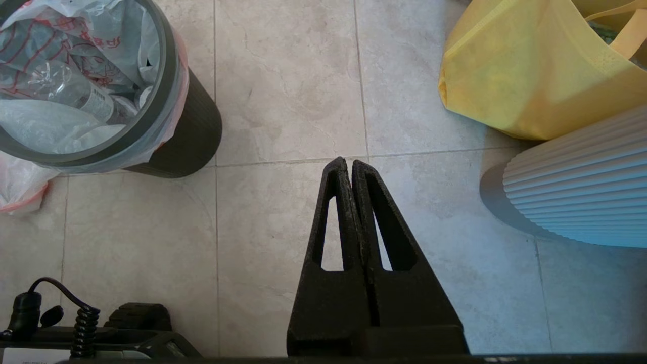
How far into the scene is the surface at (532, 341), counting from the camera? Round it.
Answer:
23 in
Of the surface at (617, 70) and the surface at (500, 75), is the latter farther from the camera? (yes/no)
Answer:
yes
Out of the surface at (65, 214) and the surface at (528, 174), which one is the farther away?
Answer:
the surface at (65, 214)
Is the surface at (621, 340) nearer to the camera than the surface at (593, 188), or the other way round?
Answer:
the surface at (593, 188)
